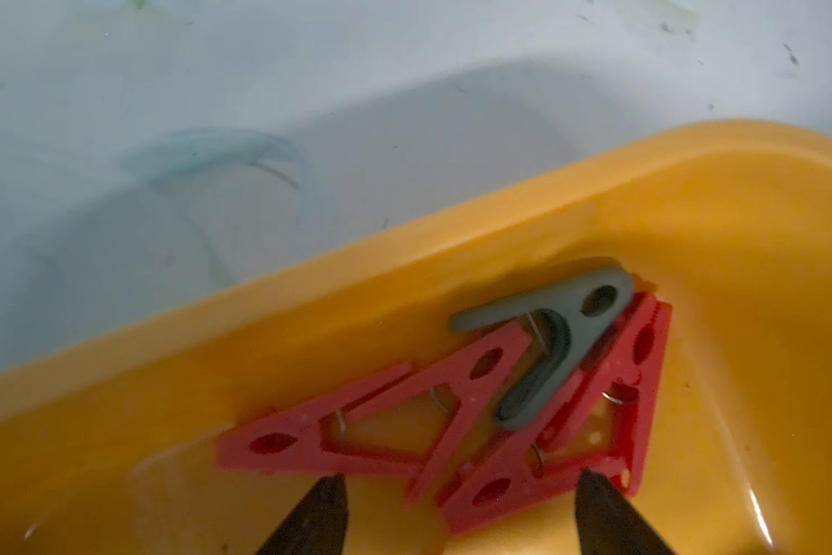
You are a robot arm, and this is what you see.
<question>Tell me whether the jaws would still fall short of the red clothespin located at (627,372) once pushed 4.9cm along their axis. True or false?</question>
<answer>False</answer>
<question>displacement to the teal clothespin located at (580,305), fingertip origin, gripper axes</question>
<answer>Right 3.6cm / up 2.8cm / forward 3.2cm</answer>
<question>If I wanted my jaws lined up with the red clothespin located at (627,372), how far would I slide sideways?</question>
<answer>Right 5.0cm</answer>
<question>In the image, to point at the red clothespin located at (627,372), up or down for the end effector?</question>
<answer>Up</answer>
